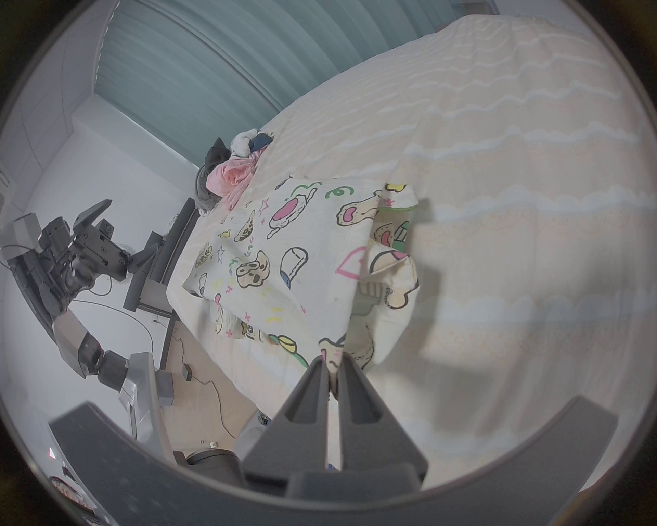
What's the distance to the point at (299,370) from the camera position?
About 5.4 in.

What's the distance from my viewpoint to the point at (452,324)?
Somewhere near 3.5 in.

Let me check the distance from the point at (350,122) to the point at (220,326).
About 15.5 in, straight-line.

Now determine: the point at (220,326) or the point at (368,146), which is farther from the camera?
That would be the point at (368,146).

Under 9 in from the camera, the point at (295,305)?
yes

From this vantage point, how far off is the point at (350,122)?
About 11.1 in.

